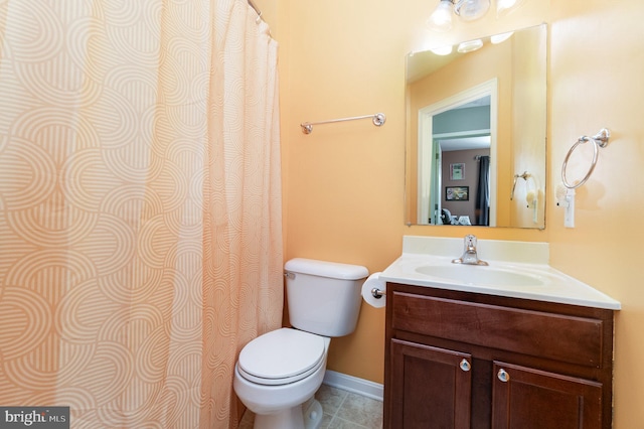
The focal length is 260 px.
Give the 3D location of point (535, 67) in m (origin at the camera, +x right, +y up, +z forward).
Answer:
(0.97, 0.66, 1.16)

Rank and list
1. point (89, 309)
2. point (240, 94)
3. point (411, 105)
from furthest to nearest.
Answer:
point (411, 105), point (240, 94), point (89, 309)

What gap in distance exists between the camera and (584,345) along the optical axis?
0.73 metres

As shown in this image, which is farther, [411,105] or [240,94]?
[411,105]

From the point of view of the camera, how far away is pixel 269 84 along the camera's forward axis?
1.40m

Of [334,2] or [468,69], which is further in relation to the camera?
[334,2]

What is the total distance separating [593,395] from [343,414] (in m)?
1.05

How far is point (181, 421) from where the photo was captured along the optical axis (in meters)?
0.85

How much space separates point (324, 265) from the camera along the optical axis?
1.45 meters

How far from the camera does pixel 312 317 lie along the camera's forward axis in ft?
4.62

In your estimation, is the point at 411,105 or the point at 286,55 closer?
the point at 411,105

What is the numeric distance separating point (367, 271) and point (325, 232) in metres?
0.34

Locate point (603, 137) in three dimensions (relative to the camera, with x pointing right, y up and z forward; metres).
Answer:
(0.82, 0.22, 0.75)

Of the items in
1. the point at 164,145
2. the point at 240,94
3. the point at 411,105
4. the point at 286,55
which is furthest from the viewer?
the point at 286,55

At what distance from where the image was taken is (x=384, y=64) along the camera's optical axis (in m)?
1.42

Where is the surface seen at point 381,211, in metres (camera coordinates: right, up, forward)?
(0.33, 0.01, 1.43)

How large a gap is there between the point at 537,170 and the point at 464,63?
0.62m

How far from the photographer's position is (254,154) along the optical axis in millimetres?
1282

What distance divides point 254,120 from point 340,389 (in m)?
1.60

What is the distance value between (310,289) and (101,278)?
94 cm

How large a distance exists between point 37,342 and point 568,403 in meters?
1.39

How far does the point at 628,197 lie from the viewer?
0.67 metres

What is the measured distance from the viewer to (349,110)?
1.51m
